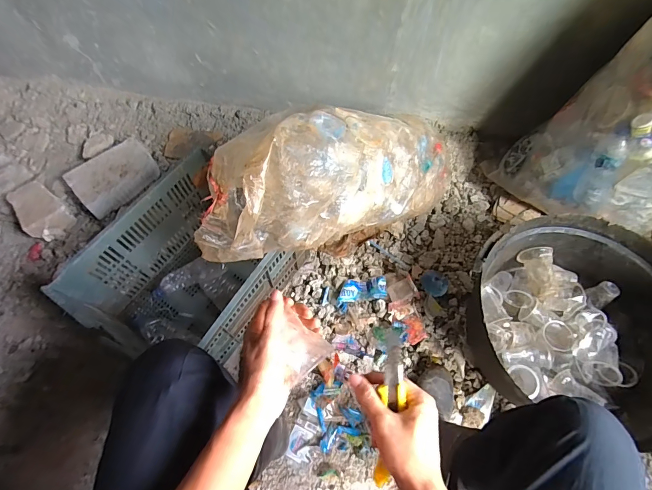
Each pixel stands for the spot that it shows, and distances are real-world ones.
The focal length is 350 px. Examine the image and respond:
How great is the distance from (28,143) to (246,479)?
57.16 inches

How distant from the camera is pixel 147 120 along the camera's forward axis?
1326mm

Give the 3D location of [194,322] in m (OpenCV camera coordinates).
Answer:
(-0.362, 0.213, 0.971)

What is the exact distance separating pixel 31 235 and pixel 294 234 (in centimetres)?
89.5

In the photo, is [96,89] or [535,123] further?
[96,89]

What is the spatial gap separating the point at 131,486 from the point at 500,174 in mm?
1145

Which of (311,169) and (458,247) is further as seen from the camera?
(458,247)

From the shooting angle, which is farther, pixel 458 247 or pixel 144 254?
pixel 458 247

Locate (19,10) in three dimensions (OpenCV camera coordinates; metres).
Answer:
(-0.927, -0.706, 1.064)

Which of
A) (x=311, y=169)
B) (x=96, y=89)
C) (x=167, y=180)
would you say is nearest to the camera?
(x=311, y=169)

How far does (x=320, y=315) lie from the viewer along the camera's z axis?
99.9 cm

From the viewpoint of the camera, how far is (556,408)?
1.398 feet

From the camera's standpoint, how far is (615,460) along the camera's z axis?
1.206ft

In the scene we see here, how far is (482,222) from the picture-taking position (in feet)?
3.62

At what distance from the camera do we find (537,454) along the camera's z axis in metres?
0.40

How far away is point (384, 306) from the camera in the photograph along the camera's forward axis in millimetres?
983

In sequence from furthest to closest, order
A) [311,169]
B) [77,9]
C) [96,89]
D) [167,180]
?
[96,89] > [77,9] > [167,180] > [311,169]

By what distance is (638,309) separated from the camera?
34.68 inches

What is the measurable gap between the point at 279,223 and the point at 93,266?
49.3 cm

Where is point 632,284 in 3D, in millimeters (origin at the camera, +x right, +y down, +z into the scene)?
(773, 99, 887)

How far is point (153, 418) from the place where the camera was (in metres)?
0.38

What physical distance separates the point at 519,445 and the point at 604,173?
0.73 m

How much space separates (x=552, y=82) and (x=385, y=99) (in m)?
0.47
